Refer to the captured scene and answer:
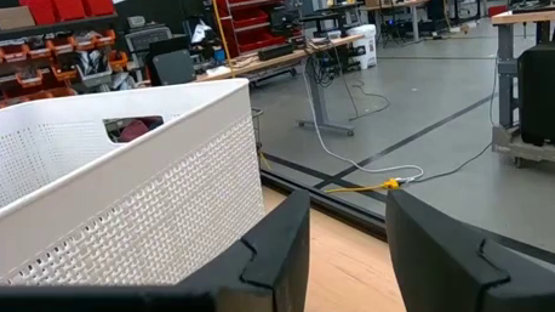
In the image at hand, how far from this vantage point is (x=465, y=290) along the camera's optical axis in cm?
6.2

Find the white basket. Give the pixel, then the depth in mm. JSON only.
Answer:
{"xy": [89, 197], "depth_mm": 181}

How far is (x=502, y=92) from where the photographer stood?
2551mm

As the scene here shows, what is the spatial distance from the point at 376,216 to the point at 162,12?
558.3 cm

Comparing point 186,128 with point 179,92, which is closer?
point 186,128

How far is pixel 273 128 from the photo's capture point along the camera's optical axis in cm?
406.7

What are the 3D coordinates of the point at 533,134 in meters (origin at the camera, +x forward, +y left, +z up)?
(2.201, -1.519, 0.128)

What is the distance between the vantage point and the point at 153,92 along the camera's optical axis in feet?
1.246

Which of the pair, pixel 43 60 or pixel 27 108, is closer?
pixel 27 108

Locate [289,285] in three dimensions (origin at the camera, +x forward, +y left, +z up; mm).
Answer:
(70, -2, -23)

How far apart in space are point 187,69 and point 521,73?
2.016 meters

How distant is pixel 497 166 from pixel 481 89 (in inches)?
70.57

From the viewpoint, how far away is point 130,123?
16.15 inches

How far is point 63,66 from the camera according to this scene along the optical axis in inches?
88.46

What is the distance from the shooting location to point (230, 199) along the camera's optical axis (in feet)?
0.960

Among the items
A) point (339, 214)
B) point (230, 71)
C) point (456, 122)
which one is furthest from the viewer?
point (456, 122)

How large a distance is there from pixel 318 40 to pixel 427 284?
354.2 cm

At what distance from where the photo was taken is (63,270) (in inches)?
6.82
